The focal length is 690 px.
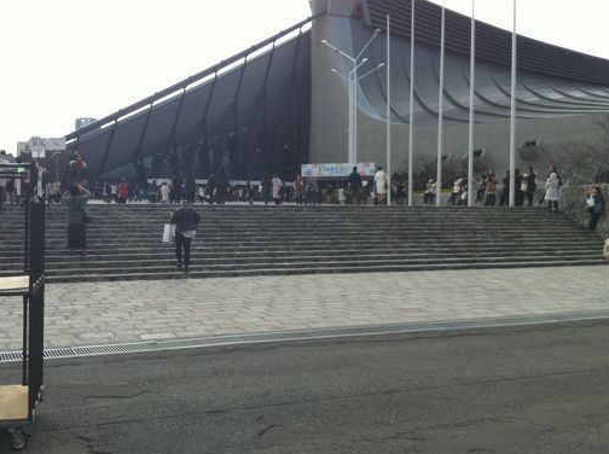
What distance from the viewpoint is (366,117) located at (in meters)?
47.9

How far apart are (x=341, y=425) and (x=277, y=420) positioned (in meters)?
0.44

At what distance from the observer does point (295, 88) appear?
54.3m

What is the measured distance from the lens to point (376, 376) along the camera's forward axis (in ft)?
20.2

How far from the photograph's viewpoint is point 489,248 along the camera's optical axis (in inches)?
794

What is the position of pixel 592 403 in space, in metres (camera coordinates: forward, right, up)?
(5.33, 2.14, -1.32)

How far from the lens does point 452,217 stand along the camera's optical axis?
2295 cm

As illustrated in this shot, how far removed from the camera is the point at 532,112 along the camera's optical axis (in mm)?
48124

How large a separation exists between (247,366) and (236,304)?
4.48 m

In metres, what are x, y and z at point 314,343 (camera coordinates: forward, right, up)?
(7.75, 0.11, -1.29)

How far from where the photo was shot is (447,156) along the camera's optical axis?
45.3 metres

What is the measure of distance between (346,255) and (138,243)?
17.4 ft

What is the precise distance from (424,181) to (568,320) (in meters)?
35.8

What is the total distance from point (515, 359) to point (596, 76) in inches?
3058

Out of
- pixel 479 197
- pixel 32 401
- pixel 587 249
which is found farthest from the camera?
pixel 479 197

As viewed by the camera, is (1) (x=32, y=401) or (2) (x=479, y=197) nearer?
(1) (x=32, y=401)

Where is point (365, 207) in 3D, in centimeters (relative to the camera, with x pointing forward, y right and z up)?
(2290, 200, 66)

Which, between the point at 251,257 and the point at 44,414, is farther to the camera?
the point at 251,257

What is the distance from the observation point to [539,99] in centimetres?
5594

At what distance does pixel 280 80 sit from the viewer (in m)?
54.5

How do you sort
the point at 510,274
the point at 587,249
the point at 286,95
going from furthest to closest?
the point at 286,95 → the point at 587,249 → the point at 510,274

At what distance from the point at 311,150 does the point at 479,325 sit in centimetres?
4688

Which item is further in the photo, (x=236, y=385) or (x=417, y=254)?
(x=417, y=254)
